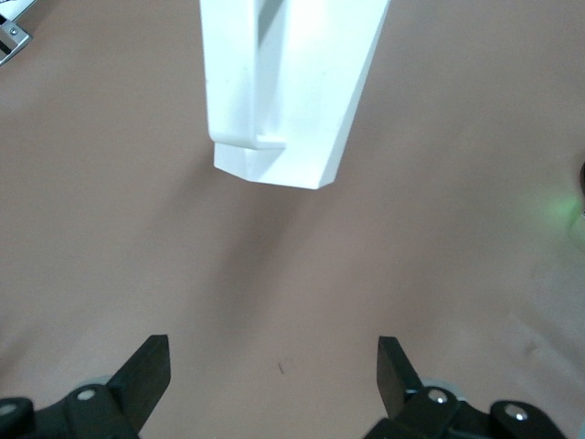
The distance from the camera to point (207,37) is 9.3 inches.
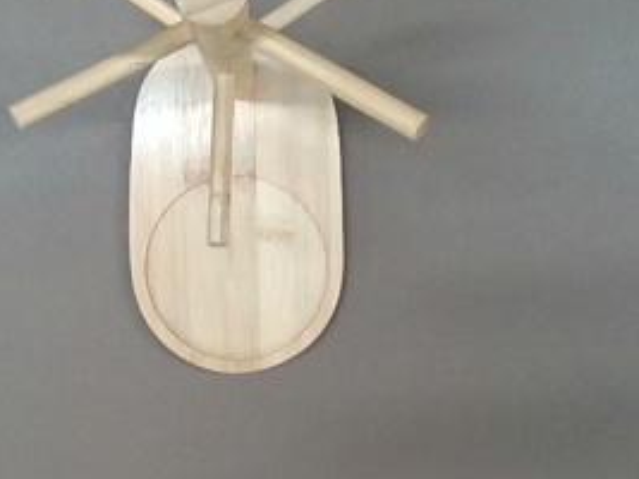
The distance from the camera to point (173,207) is 23.5 inches.
